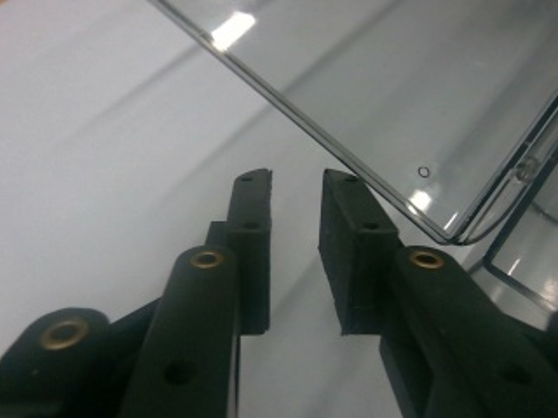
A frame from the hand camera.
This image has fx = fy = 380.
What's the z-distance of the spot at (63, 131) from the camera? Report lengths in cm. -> Close to 16.8cm.
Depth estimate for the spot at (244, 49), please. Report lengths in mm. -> Somewhere near 193mm.
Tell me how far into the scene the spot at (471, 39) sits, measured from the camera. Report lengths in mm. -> Roughly 194mm.
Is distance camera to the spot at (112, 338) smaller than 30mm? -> No
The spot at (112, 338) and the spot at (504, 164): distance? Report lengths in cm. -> Close to 15.6cm.
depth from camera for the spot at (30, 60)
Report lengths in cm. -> The spot at (30, 60) sits about 19.2cm away.
